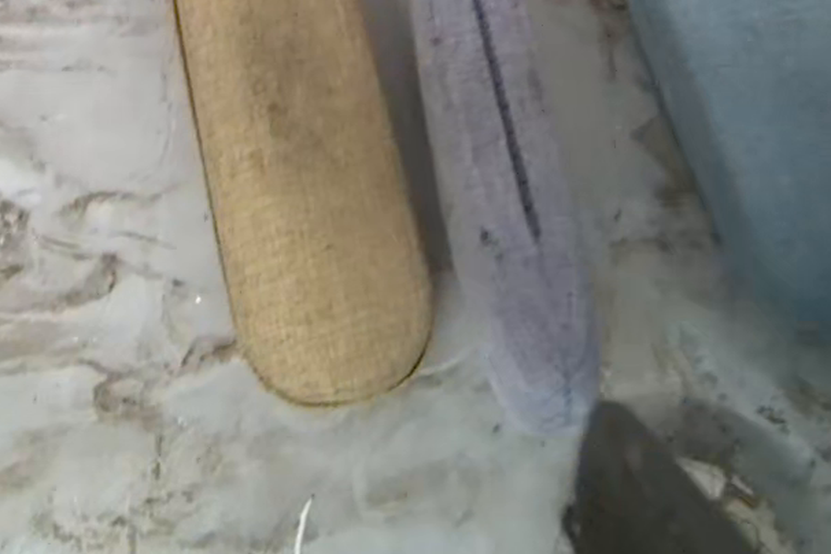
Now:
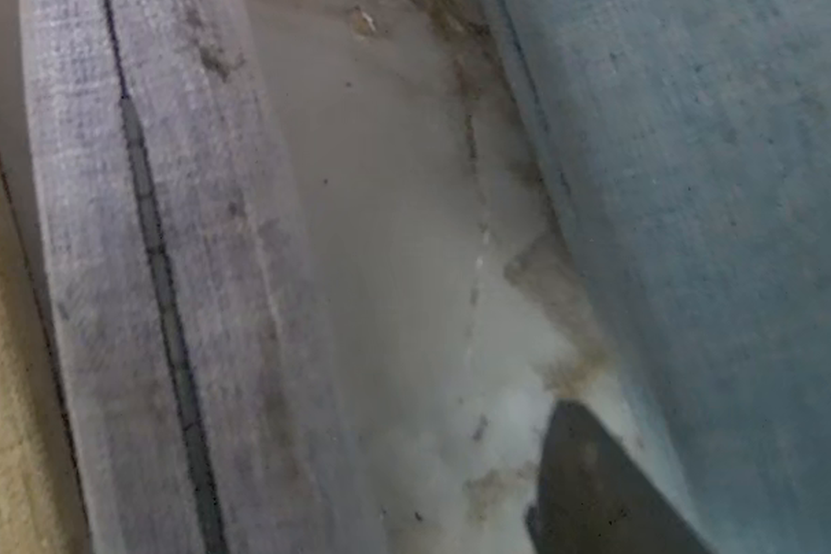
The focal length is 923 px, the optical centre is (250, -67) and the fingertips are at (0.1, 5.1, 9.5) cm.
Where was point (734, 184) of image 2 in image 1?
[758, 56]
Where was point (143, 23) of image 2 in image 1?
out of view
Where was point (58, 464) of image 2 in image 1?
[407, 143]
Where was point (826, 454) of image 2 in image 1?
[808, 188]
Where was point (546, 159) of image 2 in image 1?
[657, 64]
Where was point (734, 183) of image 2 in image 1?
[758, 55]
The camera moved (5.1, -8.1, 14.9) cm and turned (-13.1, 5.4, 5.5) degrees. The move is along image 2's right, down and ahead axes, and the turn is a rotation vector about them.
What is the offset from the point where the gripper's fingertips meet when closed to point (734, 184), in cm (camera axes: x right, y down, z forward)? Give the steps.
Same point in image 1: (758, 56)
Lens distortion: small
With the camera's turn undone = (758, 56) rotated by (13.1, -5.4, -5.5) degrees = (650, -200)
Disparity in y = -200 − 184 = -384 px
Pixels from centre = -200 − (-67) = -133 px
Depth = (focal length × move down − pixels from centre × move ahead) ÷ disparity = (923 × (-8.1) − (-133) × 14.9) ÷ (-384) = (-7476.3 − (-1981.7)) ÷ (-384) = -5494.6 ÷ (-384) = 14.3 cm
Right of the camera ≈ 7.5 cm
Down from the camera ≈ 3.6 cm
From the fingertips = (right, down, depth) − fingertips = (7.5, 3.6, 14.3) − (0.1, 5.1, 9.5) = (7.4, -1.5, 4.8) cm
Would the fingertips close on that exact spot? no
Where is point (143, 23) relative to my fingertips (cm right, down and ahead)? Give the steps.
Same point in image 1: out of view, so can't triangulate
Depth ≈ 12.3 cm
Right of the camera = (x − centre x) × depth ÷ focal length = (143 − 250) × 12.3 ÷ 923 = -1.4 cm
Down from the camera = (y − centre y) × depth ÷ focal length = (23 − (-67)) × 12.3 ÷ 923 = 1.2 cm
From the fingertips = (right, down, depth) − fingertips = (-1.4, 1.2, 12.3) − (0.1, 5.1, 9.5) = (-1.5, -3.9, 2.8) cm
Would the fingertips close on that exact spot? no
